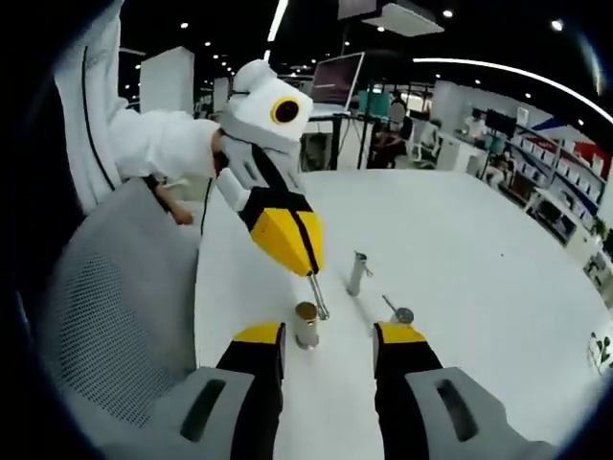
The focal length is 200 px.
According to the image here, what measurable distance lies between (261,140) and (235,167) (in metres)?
0.050

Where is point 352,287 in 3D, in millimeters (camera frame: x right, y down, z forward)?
(43, 68, 245)

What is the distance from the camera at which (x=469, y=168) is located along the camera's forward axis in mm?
2694

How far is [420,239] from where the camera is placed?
14.00 inches

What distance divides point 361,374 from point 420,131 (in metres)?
2.933

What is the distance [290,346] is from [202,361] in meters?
0.103

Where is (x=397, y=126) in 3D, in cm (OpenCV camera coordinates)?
(94.6, -128.5, 204.4)

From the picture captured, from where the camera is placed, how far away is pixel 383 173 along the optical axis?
24.73 inches

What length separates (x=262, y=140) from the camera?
0.547 ft

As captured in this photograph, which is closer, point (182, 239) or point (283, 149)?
point (283, 149)

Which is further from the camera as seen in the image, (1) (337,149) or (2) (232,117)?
(1) (337,149)

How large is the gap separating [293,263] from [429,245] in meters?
0.310

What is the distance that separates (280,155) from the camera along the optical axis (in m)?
0.191

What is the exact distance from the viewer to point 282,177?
0.172 meters

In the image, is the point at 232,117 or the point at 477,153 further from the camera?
the point at 477,153

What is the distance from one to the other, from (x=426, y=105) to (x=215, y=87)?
5510 millimetres

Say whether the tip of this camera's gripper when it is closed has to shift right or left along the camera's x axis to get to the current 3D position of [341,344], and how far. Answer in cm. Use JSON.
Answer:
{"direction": "right", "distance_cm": 2.1}

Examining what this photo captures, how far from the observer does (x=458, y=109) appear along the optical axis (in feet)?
11.140

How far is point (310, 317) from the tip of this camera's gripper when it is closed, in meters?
0.033

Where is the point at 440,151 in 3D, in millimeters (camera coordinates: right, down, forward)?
(2024, -1366, 2746)

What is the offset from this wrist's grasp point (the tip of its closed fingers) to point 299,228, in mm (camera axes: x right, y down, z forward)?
(-18, -66, 20)

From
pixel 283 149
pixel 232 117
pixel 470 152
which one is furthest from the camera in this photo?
pixel 470 152

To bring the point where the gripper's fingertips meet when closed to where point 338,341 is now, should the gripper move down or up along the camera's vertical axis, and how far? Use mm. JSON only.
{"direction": "down", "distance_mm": 56}

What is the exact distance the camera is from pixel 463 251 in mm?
329

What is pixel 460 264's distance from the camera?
302 millimetres

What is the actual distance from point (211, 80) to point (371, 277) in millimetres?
5772

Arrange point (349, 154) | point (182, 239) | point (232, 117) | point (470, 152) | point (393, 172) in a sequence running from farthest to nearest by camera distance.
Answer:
1. point (470, 152)
2. point (349, 154)
3. point (393, 172)
4. point (182, 239)
5. point (232, 117)
